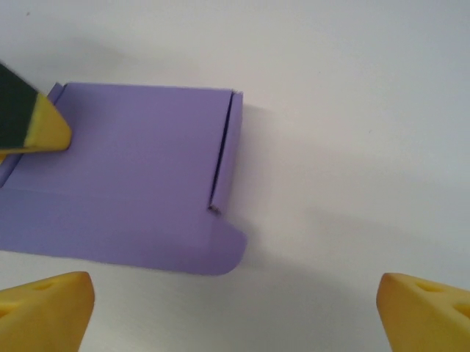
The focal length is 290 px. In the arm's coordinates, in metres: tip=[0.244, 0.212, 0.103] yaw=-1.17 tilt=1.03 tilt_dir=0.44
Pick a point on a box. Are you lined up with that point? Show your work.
Box: at (132, 169)
Going straight down, the gripper lands at: (249, 318)
Error right in the image ≈ -0.072 m
Error up in the image ≈ 0.083 m
Image right, in the arm's axes = (cos(yaw), sin(yaw)) = (cos(-1.17), sin(-1.17)) = (0.390, -0.921)
Image up, in the arm's axes = (-sin(yaw), cos(yaw)) = (0.921, 0.390)
Move = error right · image right + error up · image up = -0.072 · (0.390, -0.921) + 0.083 · (0.921, 0.390) = (0.048, 0.099) m
Goal = tip + move = (0.244, 0.212) + (0.048, 0.099) = (0.292, 0.311) m
Length of the move = √(0.048² + 0.099²) = 0.110 m
Lined up (within 0.02 m)? 0.110 ≥ 0.02, so no
